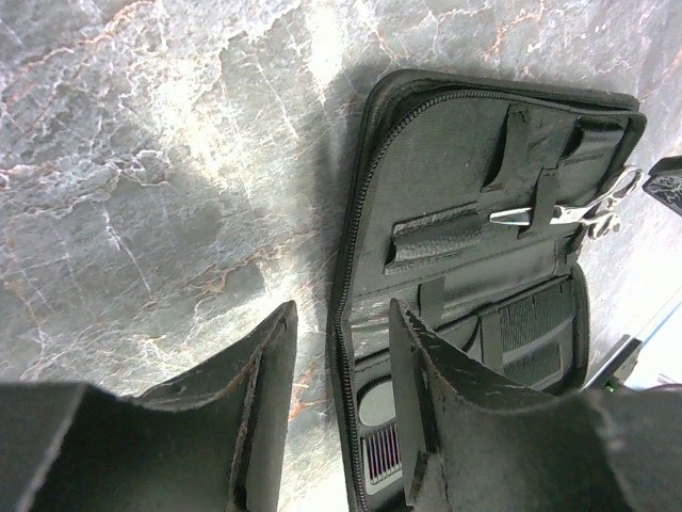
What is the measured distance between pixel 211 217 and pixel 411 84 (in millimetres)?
80

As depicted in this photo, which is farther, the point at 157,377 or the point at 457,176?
the point at 457,176

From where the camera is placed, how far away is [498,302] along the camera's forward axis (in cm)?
25.2

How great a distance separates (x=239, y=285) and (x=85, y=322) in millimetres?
48

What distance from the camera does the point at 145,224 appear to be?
0.395 ft

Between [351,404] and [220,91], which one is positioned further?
[351,404]

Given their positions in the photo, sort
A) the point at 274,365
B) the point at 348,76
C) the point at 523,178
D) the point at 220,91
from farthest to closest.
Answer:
the point at 523,178 → the point at 348,76 → the point at 220,91 → the point at 274,365

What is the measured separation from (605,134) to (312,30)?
0.190 metres

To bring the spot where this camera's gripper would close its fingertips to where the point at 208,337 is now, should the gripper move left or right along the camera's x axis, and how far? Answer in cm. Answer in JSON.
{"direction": "left", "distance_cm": 4.8}

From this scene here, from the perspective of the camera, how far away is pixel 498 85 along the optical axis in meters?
0.169

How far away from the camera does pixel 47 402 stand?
0.110ft

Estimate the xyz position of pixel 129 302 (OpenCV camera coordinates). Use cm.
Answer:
(-6.6, 1.4, 12.6)

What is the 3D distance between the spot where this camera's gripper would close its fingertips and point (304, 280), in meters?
0.024

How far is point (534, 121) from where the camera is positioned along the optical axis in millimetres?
193

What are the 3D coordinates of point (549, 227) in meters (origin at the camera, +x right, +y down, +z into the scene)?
(0.122, -0.018, 0.251)

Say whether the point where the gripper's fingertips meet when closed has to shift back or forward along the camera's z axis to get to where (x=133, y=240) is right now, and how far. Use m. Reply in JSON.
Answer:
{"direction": "back", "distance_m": 0.029}

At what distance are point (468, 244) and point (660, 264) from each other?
1.434 feet

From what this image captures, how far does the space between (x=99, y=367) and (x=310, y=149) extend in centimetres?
9.7

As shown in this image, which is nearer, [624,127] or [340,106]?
[340,106]

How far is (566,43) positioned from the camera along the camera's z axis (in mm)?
211

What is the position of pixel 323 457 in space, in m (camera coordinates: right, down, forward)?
(-0.013, 0.106, 0.222)

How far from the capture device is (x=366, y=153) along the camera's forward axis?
0.467ft

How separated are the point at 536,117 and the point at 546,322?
150mm

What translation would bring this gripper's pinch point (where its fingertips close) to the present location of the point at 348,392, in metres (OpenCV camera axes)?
(0.002, 0.039, 0.031)

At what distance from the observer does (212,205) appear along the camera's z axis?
13.1cm

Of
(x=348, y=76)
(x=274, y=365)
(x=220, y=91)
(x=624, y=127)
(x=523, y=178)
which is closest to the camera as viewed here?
(x=274, y=365)

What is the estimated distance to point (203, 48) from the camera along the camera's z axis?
11.2 centimetres
